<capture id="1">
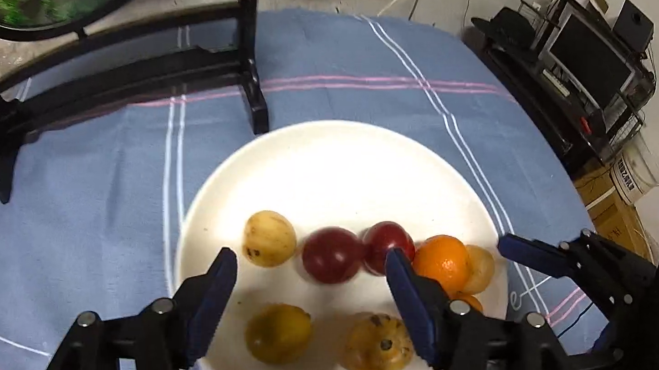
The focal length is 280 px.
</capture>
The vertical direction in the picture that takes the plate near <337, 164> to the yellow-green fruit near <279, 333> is down.
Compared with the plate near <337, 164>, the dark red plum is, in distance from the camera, closer.
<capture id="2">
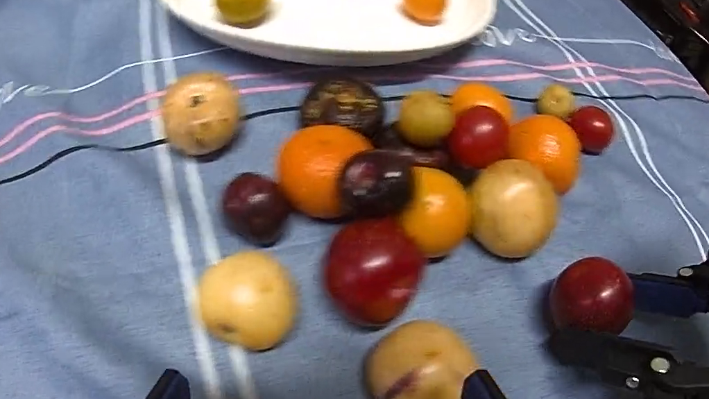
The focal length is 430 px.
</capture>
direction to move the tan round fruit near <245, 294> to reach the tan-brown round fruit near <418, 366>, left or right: right
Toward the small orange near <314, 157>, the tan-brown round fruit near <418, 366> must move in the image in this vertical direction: up.
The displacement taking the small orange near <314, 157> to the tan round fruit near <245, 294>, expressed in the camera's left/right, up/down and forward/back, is 0.024 m left, 0.056 m down and 0.029 m back.
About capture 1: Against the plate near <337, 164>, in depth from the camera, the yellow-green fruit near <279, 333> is closer.
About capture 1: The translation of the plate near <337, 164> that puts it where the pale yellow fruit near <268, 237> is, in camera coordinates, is 0.051 m left, 0.051 m down and 0.067 m back.
